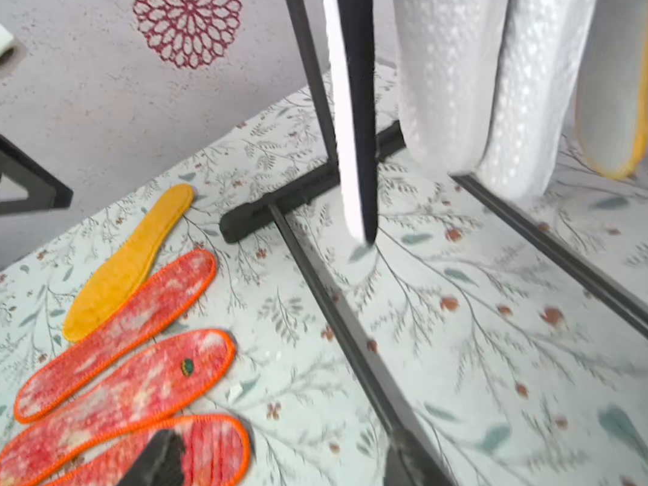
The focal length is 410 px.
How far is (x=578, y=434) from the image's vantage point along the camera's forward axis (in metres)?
0.29

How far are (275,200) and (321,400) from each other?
0.741 feet

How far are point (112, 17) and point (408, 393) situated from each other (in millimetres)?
599

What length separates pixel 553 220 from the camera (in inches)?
15.79

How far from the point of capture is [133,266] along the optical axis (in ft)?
1.59

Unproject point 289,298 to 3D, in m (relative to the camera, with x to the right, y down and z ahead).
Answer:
(-0.038, 0.051, 0.413)

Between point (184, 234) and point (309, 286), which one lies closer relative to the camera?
point (309, 286)

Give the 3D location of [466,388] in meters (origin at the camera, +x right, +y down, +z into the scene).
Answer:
(0.105, 0.101, 0.323)

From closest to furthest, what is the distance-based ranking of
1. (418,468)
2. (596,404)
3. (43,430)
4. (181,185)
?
(418,468)
(596,404)
(43,430)
(181,185)

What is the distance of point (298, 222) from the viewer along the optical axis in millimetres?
480

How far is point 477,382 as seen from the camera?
0.32 meters

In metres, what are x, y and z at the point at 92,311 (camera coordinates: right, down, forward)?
(-0.273, 0.074, 0.453)

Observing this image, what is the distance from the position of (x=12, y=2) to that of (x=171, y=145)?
0.940ft

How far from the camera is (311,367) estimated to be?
36.1cm

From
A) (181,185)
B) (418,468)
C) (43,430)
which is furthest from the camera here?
(181,185)

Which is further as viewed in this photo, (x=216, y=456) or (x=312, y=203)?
(x=312, y=203)

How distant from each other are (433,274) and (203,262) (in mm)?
251

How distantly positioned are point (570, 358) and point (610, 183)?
18.4 centimetres

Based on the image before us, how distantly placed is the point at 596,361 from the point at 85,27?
0.68m

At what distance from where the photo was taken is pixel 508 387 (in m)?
0.32

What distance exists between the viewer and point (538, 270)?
0.37 m

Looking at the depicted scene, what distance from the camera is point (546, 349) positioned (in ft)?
1.08

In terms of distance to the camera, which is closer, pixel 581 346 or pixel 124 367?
pixel 581 346
